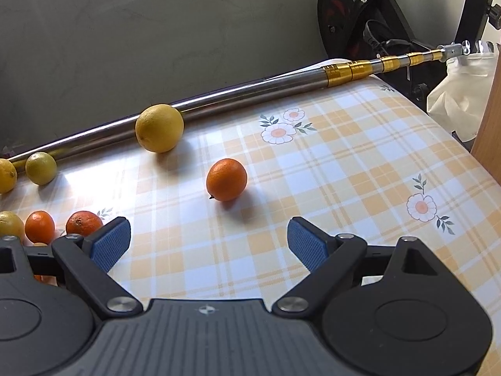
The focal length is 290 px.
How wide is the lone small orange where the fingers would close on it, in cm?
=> About 3.6 centimeters.
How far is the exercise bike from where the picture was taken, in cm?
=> About 80.9 centimeters.
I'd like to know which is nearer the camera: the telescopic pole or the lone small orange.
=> The lone small orange.
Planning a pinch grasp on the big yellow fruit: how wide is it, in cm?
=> About 5.7 centimeters.
